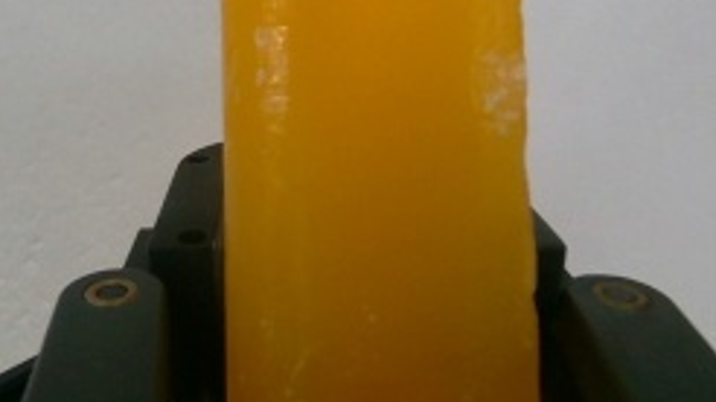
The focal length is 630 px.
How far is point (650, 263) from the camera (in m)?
0.155
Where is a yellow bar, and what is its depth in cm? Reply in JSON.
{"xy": [379, 222], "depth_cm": 7.1}
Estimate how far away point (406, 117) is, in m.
0.071
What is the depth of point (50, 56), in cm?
14.9
